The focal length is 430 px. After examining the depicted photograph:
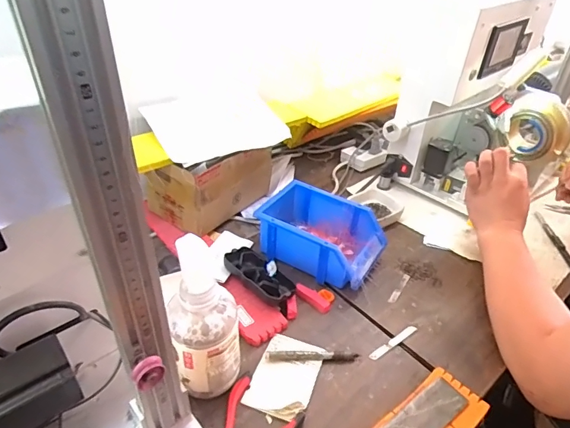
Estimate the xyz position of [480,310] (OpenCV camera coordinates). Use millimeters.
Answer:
(277, 136, 605)

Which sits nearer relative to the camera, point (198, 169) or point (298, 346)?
point (298, 346)

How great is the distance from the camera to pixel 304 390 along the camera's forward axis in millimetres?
499

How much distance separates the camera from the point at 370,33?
1.060 m

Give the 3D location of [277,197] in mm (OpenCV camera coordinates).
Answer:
(-12, -27, 688)

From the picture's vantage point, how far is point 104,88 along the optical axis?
0.236 m

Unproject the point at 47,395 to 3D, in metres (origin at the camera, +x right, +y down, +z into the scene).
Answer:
(-0.206, 0.157, 0.370)

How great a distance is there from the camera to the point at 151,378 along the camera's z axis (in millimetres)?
345

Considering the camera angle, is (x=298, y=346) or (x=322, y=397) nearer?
(x=322, y=397)

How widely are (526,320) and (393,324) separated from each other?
0.160 m

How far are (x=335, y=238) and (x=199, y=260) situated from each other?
0.321 meters

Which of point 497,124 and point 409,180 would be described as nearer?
point 497,124

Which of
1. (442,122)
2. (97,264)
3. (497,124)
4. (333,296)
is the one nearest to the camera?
(97,264)

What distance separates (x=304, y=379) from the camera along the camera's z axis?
1.677 ft

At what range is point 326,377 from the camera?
516mm

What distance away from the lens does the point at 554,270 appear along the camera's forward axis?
0.682m

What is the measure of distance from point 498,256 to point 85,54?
581 millimetres

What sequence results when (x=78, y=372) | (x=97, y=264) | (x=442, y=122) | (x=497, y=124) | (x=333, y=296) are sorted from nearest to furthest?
(x=97, y=264) → (x=78, y=372) → (x=333, y=296) → (x=497, y=124) → (x=442, y=122)

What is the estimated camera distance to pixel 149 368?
0.342m

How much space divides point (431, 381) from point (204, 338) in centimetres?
27.8

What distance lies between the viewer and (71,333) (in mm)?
458

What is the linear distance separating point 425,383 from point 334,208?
29.3 cm

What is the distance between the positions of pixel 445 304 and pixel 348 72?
0.648 m
